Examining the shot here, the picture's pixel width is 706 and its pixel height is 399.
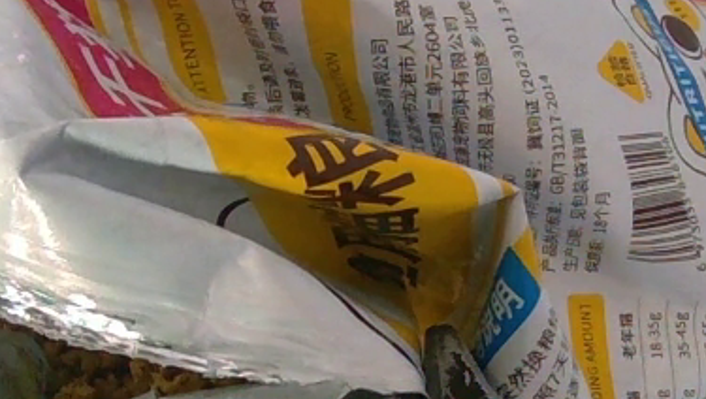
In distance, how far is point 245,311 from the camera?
10.9 cm

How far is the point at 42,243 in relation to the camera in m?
0.11

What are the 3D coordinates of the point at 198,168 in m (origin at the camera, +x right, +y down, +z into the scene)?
(-0.021, -0.004, 0.116)

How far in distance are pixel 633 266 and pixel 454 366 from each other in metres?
0.08

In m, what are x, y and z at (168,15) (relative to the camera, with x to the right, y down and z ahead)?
(-0.033, -0.034, 0.154)

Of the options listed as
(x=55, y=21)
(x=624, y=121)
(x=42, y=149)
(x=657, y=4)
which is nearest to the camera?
(x=42, y=149)

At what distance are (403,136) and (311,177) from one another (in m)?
0.05

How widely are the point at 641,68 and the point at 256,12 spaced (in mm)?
94

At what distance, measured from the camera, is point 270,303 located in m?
0.11

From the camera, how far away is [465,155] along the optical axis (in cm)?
16.4

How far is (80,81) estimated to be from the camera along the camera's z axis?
124 millimetres

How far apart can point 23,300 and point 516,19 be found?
0.11 metres

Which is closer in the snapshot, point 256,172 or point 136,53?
point 256,172

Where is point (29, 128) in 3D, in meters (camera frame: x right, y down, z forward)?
(-0.043, -0.009, 0.113)

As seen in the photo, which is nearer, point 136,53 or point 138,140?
point 138,140

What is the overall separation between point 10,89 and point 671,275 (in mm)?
143

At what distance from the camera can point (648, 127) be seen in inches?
7.26

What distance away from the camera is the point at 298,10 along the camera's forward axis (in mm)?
153

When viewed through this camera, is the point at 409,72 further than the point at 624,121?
No

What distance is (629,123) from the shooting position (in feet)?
0.59

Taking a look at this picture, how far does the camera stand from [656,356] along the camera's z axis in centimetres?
18.3

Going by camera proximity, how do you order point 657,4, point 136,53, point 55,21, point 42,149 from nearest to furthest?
point 42,149
point 55,21
point 136,53
point 657,4

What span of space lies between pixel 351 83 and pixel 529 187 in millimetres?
43
